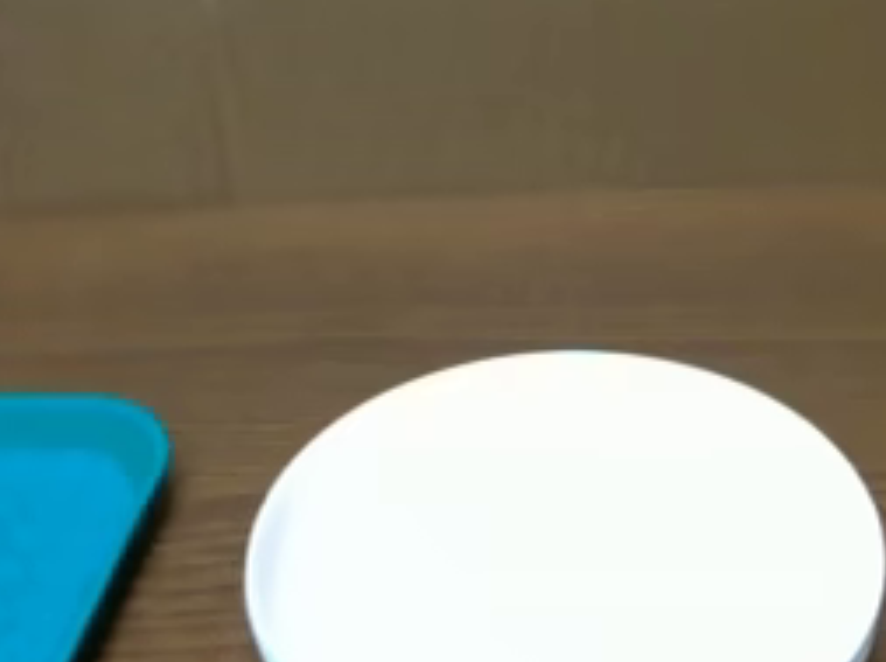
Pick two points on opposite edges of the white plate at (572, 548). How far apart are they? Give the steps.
Physical span ≈ 17.8 cm
Opposite edges: (250, 570), (884, 570)
Span in pixels = 884 - 250 = 634 px
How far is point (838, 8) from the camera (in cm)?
58.8
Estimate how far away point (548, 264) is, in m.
0.557
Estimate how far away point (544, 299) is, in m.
0.524
